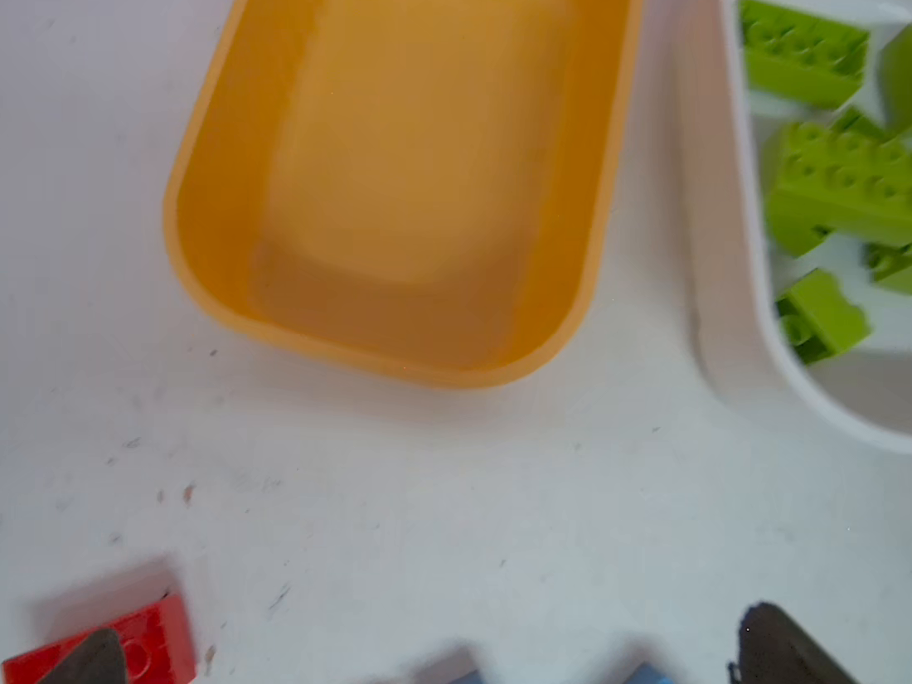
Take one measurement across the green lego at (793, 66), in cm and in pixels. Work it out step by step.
Actual span ≈ 4.1 cm
Edge pixels: (785, 96), (809, 14)
Span in the image = √((809 − 785)² + (96 − 14)²) = 85 px
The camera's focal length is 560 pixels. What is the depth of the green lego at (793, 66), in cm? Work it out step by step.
Depth = focal length × actual span ÷ span in the image = 560 × 4.1 ÷ 85 = 27.0 cm
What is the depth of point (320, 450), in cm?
25.3
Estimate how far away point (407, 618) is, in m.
0.23
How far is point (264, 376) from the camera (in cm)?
26.1
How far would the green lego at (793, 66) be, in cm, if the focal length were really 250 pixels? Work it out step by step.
Depth = focal length × actual span ÷ span in the image = 250 × 4.1 ÷ 85 = 12.1 cm
